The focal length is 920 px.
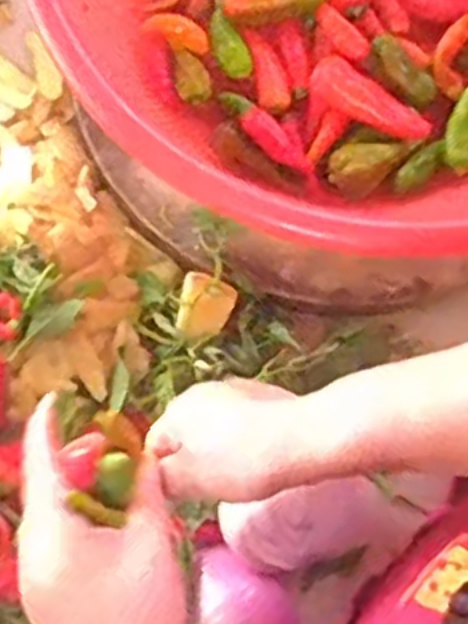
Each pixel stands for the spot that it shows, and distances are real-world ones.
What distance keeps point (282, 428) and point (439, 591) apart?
0.103 metres

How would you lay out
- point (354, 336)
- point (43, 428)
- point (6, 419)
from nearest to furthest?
point (43, 428), point (6, 419), point (354, 336)

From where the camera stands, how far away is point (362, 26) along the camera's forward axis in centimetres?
65.4

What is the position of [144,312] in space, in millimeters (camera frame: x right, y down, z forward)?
(-62, 0, 631)

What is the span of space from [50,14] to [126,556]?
294 millimetres

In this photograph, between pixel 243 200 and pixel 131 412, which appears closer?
pixel 243 200

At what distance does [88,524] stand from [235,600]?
0.178 metres

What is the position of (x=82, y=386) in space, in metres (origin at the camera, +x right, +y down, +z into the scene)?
(-0.102, 0.049, 0.612)

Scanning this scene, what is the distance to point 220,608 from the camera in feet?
1.888

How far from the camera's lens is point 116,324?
0.632 metres

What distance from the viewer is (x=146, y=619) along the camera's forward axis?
1.420 ft

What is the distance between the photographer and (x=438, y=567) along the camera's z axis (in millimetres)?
439

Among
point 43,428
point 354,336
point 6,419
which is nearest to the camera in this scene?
point 43,428

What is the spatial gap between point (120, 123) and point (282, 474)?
20.6cm

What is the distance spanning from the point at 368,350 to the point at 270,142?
6.40 inches

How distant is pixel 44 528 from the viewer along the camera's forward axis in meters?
0.434

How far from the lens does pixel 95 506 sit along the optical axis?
1.428ft

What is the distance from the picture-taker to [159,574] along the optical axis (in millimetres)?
446

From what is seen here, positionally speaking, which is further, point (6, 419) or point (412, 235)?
point (6, 419)

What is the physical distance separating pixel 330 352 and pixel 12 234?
8.97 inches

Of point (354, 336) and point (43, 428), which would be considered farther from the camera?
point (354, 336)

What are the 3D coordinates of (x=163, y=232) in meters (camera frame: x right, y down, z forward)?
(-0.049, -0.055, 0.628)

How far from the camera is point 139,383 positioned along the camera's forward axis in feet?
2.046
